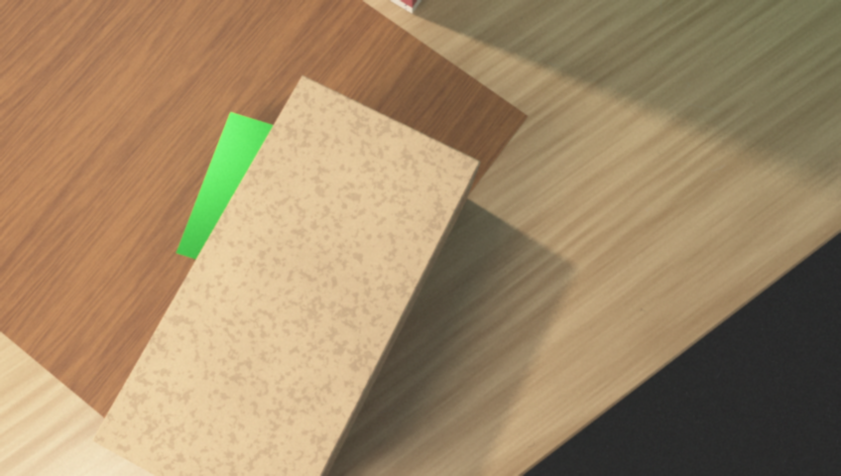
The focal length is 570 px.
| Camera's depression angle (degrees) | 81° |
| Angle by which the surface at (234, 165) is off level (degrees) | 0° |
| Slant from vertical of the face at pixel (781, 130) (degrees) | 90° |
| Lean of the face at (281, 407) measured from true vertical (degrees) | 90° |
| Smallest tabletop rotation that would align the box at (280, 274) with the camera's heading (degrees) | 26° |
